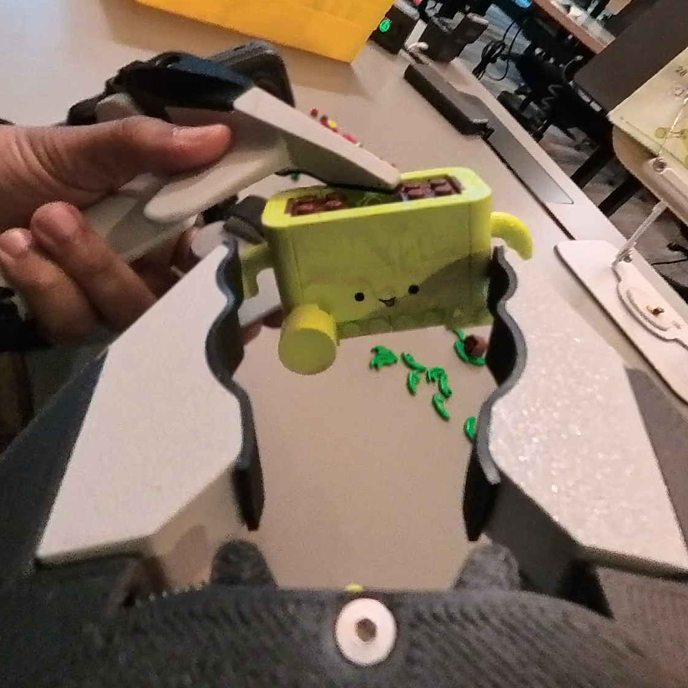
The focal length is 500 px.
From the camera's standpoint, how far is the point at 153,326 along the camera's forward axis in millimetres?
100

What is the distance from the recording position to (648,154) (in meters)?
0.456

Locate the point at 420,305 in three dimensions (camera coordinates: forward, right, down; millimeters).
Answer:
(141, 22, -12)

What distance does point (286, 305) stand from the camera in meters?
0.143

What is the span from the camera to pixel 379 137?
0.513 m

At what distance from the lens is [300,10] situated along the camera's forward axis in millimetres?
502

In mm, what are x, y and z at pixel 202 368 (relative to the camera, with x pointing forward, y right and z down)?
(90, -25, 4)

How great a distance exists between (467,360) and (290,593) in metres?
0.320

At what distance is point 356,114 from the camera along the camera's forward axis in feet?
1.705

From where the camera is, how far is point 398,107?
1.929ft

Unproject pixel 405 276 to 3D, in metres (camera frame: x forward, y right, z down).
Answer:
(0.137, 0.017, -0.020)

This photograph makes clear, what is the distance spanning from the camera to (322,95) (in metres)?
0.507

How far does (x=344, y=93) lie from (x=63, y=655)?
22.70 inches

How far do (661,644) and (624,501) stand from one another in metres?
0.017

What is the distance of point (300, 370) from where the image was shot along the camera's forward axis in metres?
0.140
